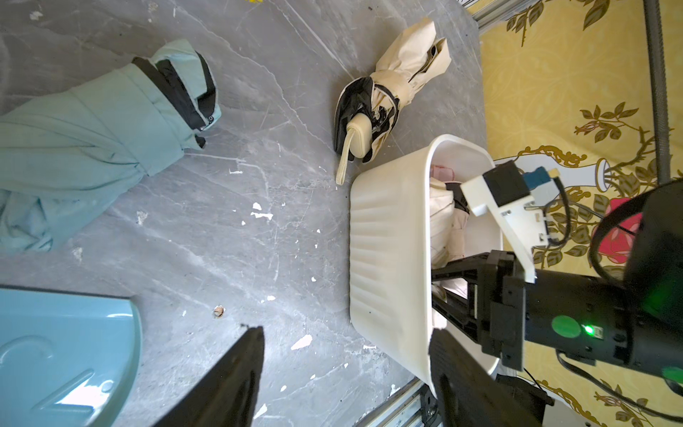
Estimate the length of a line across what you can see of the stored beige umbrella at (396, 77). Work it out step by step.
True size: about 19.5 cm
Edge pixels: (336, 151), (435, 30)
Size in pixels = sqrt((435 - 336)^2 + (151 - 30)^2) = 156 px
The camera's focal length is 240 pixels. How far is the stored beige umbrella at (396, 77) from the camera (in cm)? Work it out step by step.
Depth = focal length * true size / size in pixels = 240 * 19.5 / 156 = 30.0 cm
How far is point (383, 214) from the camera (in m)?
0.267
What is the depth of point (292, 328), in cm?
27.3
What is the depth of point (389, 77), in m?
0.324
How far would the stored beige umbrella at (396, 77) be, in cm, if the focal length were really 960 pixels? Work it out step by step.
Depth = focal length * true size / size in pixels = 960 * 19.5 / 156 = 120.0 cm
